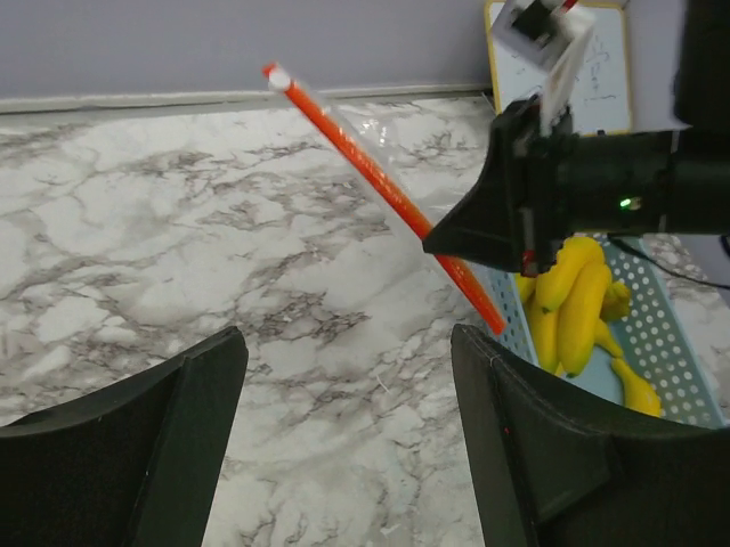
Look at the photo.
Query: Is the target, the strip @ (376, 182), left or right of where the fingers are? Answer in JSON.
Result: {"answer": "right"}
Query: Tell me how far the end effector's fingertips are from the bananas @ (570, 302). Report lengths in millimetres. Answer in JSON.
Result: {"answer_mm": 379}
Query: Along the line the hand is pointing, how far ahead of the fingertips does the strip @ (376, 182) lie in millimetres? Answer in JSON.
Result: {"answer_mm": 190}
